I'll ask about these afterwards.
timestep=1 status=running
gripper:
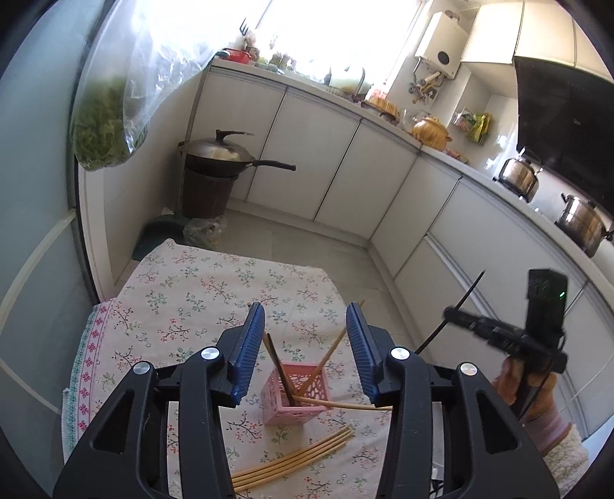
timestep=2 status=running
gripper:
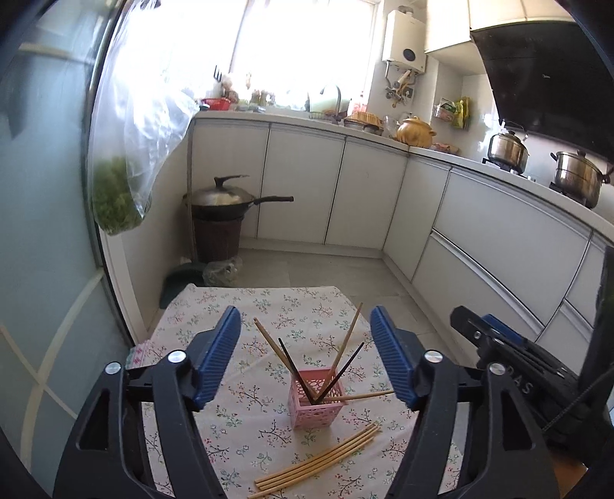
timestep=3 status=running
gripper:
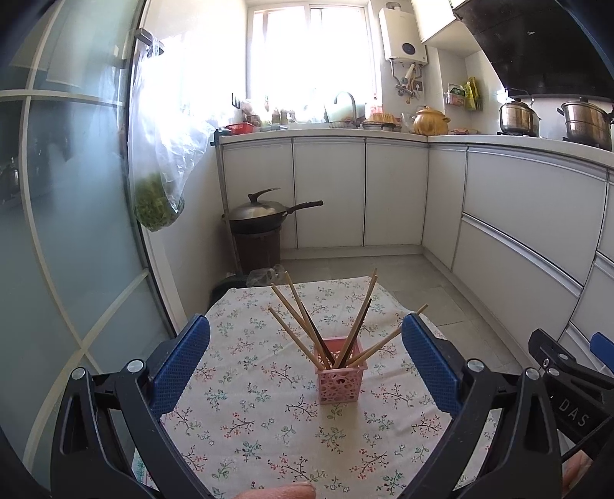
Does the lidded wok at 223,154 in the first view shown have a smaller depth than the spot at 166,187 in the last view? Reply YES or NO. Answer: NO
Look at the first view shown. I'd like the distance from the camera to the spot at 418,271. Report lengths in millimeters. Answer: 1032 mm
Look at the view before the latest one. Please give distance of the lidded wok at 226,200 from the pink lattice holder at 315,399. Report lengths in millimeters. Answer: 836 mm
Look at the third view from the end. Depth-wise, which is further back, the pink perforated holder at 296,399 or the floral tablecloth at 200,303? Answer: the floral tablecloth
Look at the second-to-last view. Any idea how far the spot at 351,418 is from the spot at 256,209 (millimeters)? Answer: 1111 mm
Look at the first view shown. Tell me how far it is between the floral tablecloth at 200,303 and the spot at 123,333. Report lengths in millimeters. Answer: 169 mm
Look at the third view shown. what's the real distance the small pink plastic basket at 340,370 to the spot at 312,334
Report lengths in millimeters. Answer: 72 mm
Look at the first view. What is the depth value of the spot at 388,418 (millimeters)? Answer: 363 mm
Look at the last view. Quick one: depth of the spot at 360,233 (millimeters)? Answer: 1397 mm
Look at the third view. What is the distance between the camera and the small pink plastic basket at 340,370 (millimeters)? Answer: 303 mm
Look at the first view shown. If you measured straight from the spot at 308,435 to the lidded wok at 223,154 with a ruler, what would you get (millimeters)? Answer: 906 mm
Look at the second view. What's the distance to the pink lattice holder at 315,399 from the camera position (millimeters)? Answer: 317 mm
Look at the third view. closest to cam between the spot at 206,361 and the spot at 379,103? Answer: the spot at 206,361
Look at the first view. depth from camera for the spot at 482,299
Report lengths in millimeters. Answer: 663 mm
